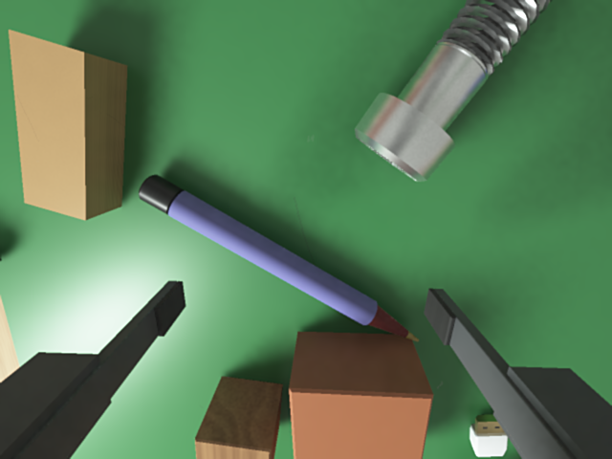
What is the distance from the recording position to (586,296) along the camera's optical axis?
127mm

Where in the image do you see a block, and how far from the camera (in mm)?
(358, 397), 111 mm

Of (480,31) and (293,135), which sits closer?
(480,31)

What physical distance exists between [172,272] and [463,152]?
144 millimetres

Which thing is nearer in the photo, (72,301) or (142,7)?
(142,7)

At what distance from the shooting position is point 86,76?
0.093 metres

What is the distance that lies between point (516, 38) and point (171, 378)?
22.0 centimetres

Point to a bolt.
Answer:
(445, 85)

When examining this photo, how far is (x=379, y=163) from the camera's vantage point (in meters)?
0.114

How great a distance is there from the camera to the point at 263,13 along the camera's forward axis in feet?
0.326

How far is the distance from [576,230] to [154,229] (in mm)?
188

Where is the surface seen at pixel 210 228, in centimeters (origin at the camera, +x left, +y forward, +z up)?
(4.0, 11.6, 0.1)

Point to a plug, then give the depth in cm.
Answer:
(488, 436), 15.2 cm

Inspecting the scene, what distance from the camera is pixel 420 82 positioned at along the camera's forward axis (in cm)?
8.4

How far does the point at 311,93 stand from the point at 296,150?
0.073 ft

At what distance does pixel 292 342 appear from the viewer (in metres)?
0.150

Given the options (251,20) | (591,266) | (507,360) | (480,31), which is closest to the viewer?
(480,31)

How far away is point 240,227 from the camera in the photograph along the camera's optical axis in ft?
0.393

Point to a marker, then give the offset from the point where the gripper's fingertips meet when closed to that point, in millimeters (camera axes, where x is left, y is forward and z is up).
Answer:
[266, 253], offset (17, 20, 14)

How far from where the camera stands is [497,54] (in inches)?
3.13

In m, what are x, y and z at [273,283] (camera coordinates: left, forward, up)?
(0.016, 0.138, -0.027)
